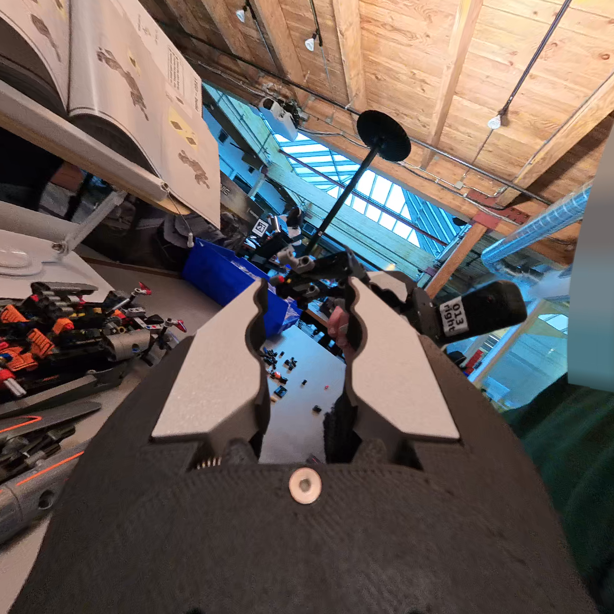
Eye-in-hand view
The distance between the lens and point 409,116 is 3.649 meters.
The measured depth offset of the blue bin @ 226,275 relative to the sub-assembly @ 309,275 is 0.418 meters.
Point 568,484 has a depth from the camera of 0.225 meters.
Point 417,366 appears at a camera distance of 0.080 meters.
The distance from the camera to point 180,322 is 0.319 meters.
